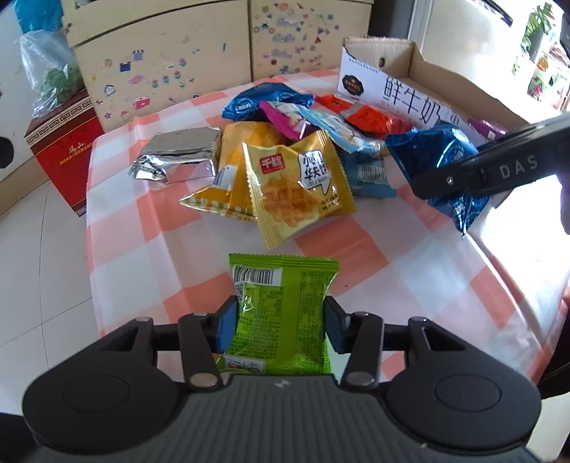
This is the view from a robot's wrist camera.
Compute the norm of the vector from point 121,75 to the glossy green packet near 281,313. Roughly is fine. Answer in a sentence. Taking depth into account, point 121,75 and the glossy green packet near 281,313 are 39 cm apart.
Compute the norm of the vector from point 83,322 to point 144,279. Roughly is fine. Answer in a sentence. Taking depth into account, point 83,322 and point 144,279 are 42 cm apart.
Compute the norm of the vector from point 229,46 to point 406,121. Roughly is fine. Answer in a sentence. Taking depth into account, point 229,46 and point 406,121 are 29 cm apart.
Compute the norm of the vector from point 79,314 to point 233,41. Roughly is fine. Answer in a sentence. Taking depth into account, point 79,314 and point 233,41 are 60 cm apart.
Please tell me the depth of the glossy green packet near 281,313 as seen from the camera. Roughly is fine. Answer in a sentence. Relative to the camera, the glossy green packet near 281,313 sits at a depth of 14 cm.
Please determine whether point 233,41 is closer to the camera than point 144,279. no
